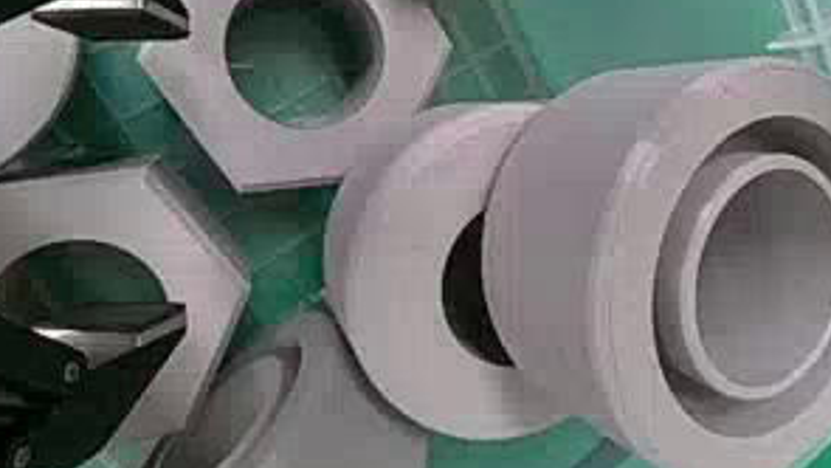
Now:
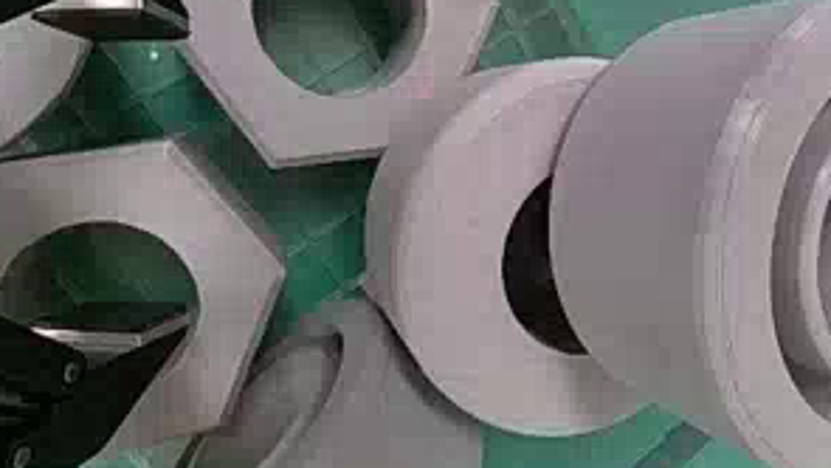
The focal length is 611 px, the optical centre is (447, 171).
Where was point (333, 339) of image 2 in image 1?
[293, 349]
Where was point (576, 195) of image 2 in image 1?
[505, 226]
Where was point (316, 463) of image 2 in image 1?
[273, 461]
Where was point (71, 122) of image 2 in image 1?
[57, 146]
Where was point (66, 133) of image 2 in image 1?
[51, 157]
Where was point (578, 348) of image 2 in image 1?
[507, 361]
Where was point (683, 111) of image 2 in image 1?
[590, 159]
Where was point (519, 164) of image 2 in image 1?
[459, 197]
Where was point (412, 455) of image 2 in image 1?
[361, 455]
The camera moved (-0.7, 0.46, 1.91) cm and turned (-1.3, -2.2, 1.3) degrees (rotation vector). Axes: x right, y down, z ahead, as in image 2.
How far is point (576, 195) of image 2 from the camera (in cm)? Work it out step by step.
In image 1: (505, 226)
Lens distortion: small
Without the rotation = (505, 226) rotated by (1.3, 2.2, -1.3) degrees = (530, 211)
Parallax in x = 530 − 576 = -46 px
Pixels from centre = 530 − 447 = 83 px
Depth = (focal length × move right − pixels from centre × move ahead) / parallax = (611 × (-0.7) − 83 × 1.91) / (-46) = (-427.7 − 158.53) / (-46) = -586.23 / (-46) = 12.7 cm
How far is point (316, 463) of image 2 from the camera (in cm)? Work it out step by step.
In image 1: (273, 461)
Lens distortion: small
Without the rotation = (273, 461) rotated by (1.3, 2.2, -1.3) degrees = (306, 445)
Parallax in y = 445 − 463 = -18 px
Pixels from centre = 445 − 171 = 274 px
Depth = (focal length × move down − pixels from centre × move ahead) / parallax = (611 × 0.46 − 274 × 1.91) / (-18) = (281.06 − 523.34) / (-18) = -242.28 / (-18) = 13.5 cm
